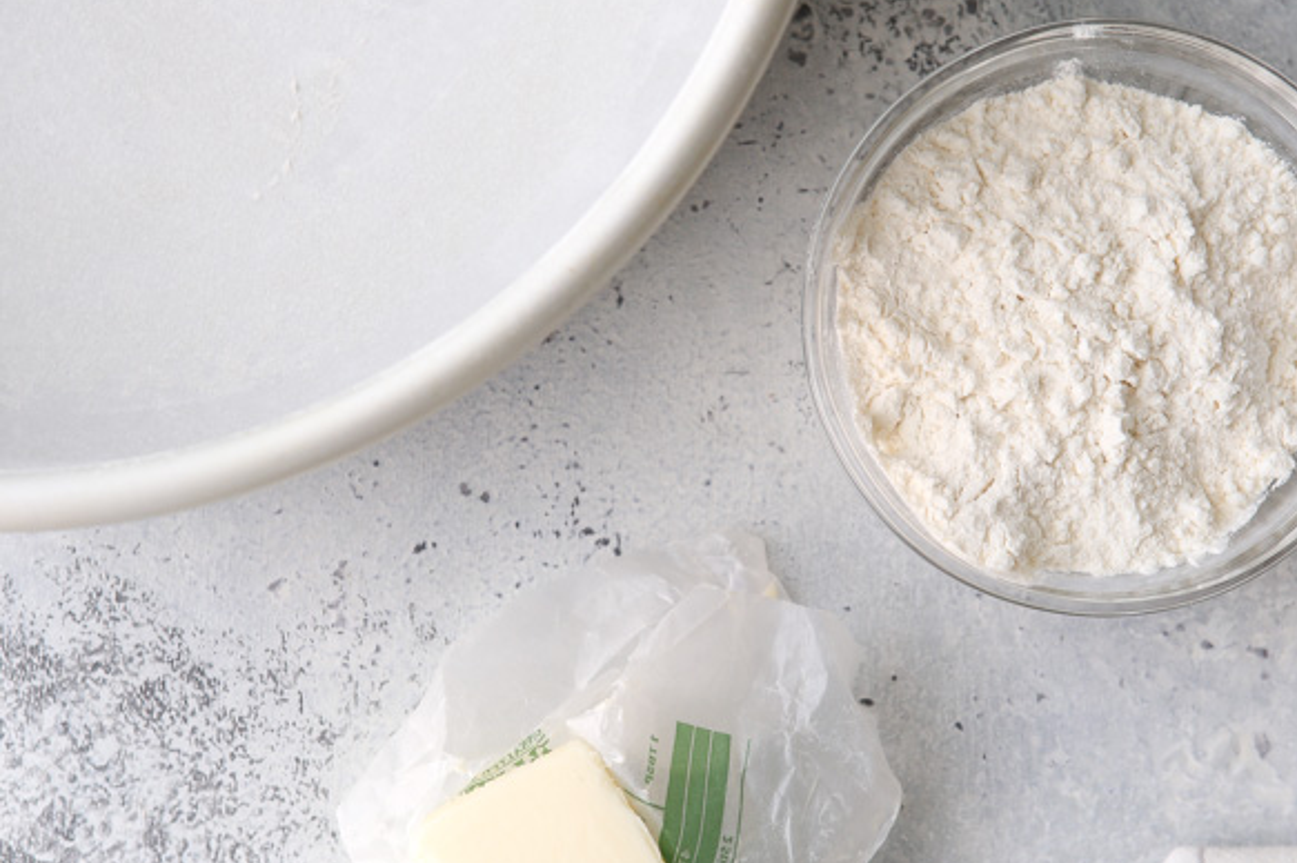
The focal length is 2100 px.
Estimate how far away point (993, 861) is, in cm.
33.5
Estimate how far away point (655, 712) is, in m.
0.330
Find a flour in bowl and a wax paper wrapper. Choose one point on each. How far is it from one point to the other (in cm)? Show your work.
Flour in bowl: pixel (1086, 328), depth ≈ 31.0 cm
Wax paper wrapper: pixel (719, 826), depth ≈ 32.9 cm
Gap across the image ≈ 9.4 cm
Depth gap = 32.9 - 31.0 = 1.9 cm
Total distance = √(gap across the image² + depth gap²) = √(9.4² + 1.9²) = 9.6 cm
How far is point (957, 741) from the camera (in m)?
0.336
